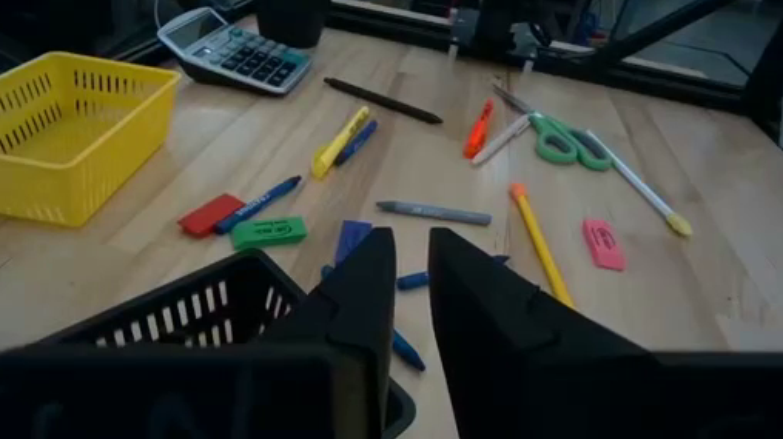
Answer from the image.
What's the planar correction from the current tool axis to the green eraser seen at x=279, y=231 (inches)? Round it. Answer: left: 3 in, down: 4 in
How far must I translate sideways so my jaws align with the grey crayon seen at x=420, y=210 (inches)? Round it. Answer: right: 1 in
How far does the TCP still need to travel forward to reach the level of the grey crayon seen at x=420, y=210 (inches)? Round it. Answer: 10 in
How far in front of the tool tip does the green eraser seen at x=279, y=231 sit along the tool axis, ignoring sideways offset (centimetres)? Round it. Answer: 21 cm
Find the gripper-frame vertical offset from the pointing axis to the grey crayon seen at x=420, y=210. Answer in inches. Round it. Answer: down: 4 in
